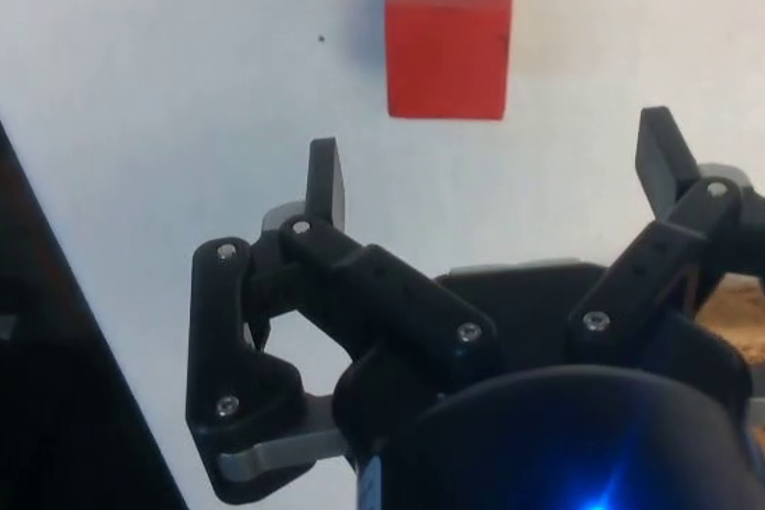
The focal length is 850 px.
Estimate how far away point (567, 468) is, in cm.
10.6
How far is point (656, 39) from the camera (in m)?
0.37
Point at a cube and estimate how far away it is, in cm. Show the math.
Pixel: (448, 35)
Endpoints: (385, 37), (510, 37)
Apparent size = 510 − 385 = 125 px
True size ≈ 4.6 cm
Depth = focal length × true size / apparent size = 850 × 4.6 / 125 = 31.3 cm
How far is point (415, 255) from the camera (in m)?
0.46
